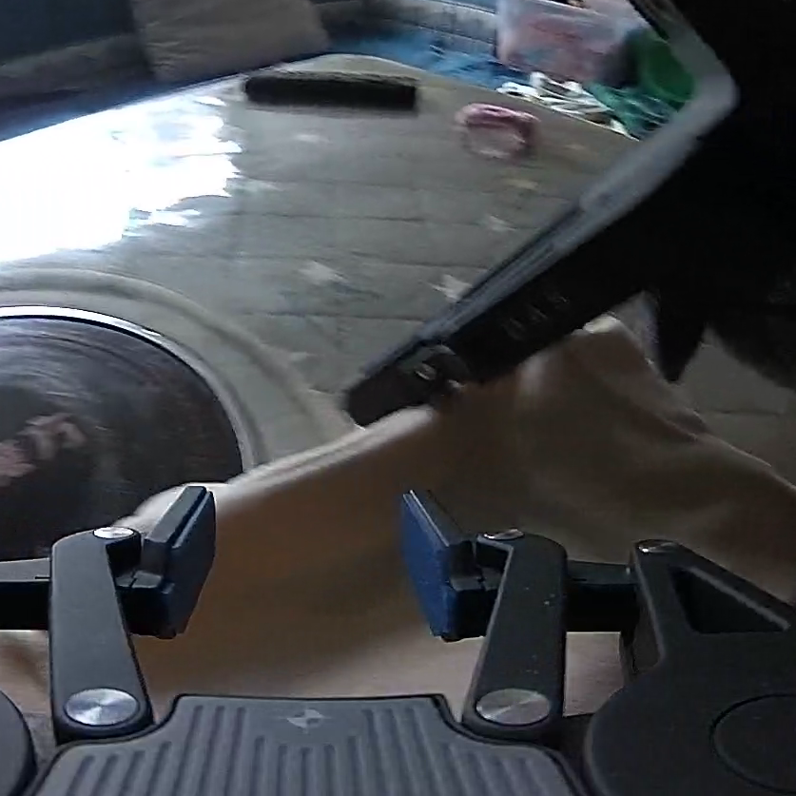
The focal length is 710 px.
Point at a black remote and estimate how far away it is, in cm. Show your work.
Location: (376, 91)
Edges: (243, 85), (416, 93)
Apparent span = √((416 - 243)² + (93 - 85)²) = 173 px
Actual span ≈ 16.1 cm
Distance = focal length × actual span / apparent span = 710 × 16.1 / 173 = 66.1 cm
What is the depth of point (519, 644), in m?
0.073
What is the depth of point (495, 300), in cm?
17.9
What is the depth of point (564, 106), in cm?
154.8
